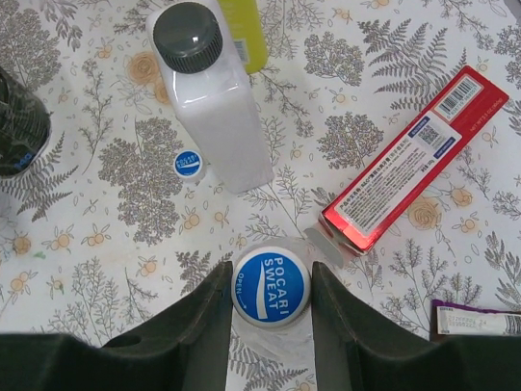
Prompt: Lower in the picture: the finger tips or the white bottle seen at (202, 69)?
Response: the finger tips

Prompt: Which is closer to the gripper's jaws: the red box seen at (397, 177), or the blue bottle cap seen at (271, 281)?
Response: blue bottle cap

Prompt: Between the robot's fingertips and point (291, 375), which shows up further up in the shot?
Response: the robot's fingertips

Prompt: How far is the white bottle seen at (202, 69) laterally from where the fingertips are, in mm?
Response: 40 left

